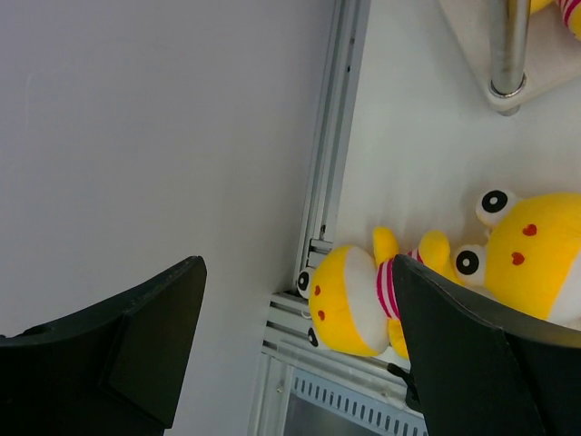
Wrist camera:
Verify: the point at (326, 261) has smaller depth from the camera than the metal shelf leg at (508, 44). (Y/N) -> N
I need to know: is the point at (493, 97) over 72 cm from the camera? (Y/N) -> N
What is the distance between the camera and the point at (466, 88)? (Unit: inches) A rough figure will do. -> 16 in, roughly.
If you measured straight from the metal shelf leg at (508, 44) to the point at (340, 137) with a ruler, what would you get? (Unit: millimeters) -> My estimate is 271 mm.
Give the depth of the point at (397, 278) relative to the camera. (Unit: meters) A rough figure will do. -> About 0.14 m.
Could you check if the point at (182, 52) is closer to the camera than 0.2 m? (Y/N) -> N
